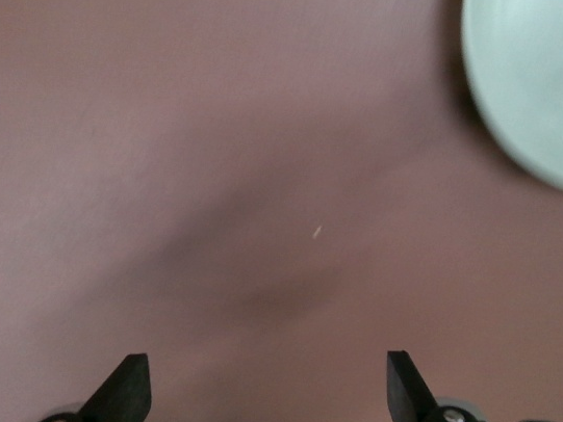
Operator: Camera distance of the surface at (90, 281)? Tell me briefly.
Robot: The surface at (90, 281) is at a depth of 31.9 centimeters.
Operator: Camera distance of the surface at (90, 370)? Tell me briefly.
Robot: The surface at (90, 370) is at a depth of 34.7 centimeters.
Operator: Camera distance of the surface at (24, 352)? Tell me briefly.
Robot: The surface at (24, 352) is at a depth of 34.6 centimeters.
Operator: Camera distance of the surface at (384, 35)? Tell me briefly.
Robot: The surface at (384, 35) is at a depth of 24.5 centimeters.
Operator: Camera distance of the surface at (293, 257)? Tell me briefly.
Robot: The surface at (293, 257) is at a depth of 29.9 centimeters.
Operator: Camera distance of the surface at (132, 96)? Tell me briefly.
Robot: The surface at (132, 96) is at a depth of 26.9 centimeters.
